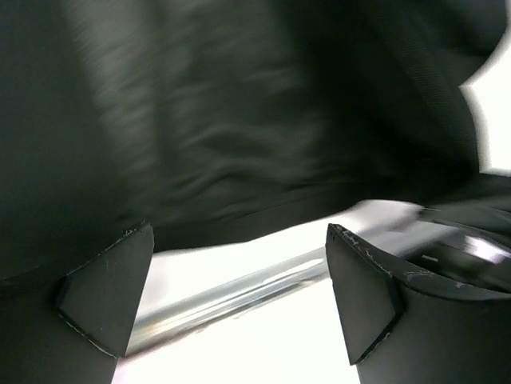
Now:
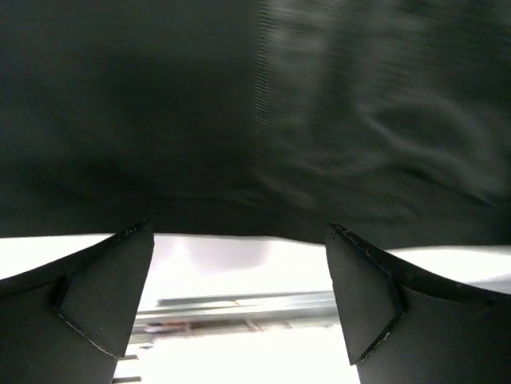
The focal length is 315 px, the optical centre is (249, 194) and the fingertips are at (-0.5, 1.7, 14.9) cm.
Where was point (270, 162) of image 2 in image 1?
[138, 194]
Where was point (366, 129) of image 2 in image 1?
[198, 154]
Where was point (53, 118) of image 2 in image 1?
out of view
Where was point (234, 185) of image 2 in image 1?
[116, 218]
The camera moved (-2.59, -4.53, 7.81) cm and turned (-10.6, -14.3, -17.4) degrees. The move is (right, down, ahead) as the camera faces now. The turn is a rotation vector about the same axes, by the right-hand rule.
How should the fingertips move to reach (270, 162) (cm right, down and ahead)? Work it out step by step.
Same point in image 1: (138, 194)
Lens distortion: small
Without the rotation = (138, 194) rotated by (10.6, 14.3, 17.4) degrees = (232, 116)
Disparity in y = 116 − 162 = -46 px
Pixels from centre = 116 − 194 = -78 px
Depth = (focal length × move down − pixels from centre × move ahead) / disparity = (315 × (-4.53) − (-78) × 7.81) / (-46) = (-1426.95 − (-609.18)) / (-46) = -817.77 / (-46) = 17.8 cm
Right of the camera = (x − centre x) × depth / focal length = (270 − 249) × 17.8 / 315 = 1.2 cm
Down from the camera = (y − centre y) × depth / focal length = (162 − 194) × 17.8 / 315 = -1.8 cm
Offset = (right, down, depth) − fingertips = (1.2, -1.8, 17.8) − (-0.5, 1.7, 14.9) = (1.7, -3.5, 2.9) cm
Between the fingers? no
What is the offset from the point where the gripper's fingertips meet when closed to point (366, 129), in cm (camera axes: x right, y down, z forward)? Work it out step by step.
Same point in image 1: (198, 154)
Lens distortion: small
Without the rotation = (198, 154) rotated by (10.6, 14.3, 17.4) degrees = (300, 91)
Disparity in x = 300 − 366 = -66 px
Pixels from centre = 300 − 249 = 51 px
Depth = (focal length × move right − pixels from centre × move ahead) / disparity = (315 × (-2.59) − 51 × 7.81) / (-66) = (-815.85 − 398.31) / (-66) = -1214.16 / (-66) = 18.4 cm
Right of the camera = (x − centre x) × depth / focal length = (366 − 249) × 18.4 / 315 = 6.8 cm
Down from the camera = (y − centre y) × depth / focal length = (129 − 194) × 18.4 / 315 = -3.8 cm
Offset = (right, down, depth) − fingertips = (6.8, -3.8, 18.4) − (-0.5, 1.7, 14.9) = (7.3, -5.5, 3.5) cm
Between the fingers? no
